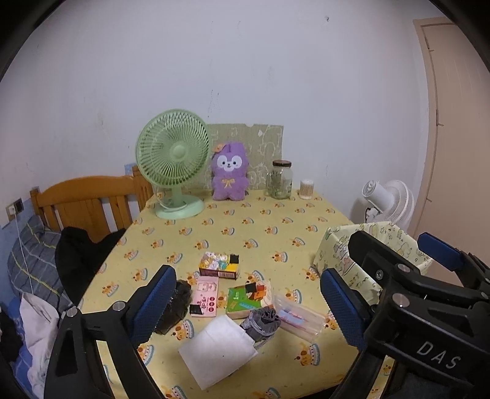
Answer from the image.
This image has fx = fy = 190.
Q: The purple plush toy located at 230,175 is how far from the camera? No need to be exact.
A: about 26 inches
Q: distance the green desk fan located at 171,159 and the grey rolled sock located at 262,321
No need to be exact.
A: about 16 inches
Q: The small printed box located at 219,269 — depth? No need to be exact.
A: about 13 inches
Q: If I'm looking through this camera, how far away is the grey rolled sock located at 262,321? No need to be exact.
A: about 8 inches
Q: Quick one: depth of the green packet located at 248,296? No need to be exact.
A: about 11 inches
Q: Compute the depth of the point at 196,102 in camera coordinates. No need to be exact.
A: about 25 inches
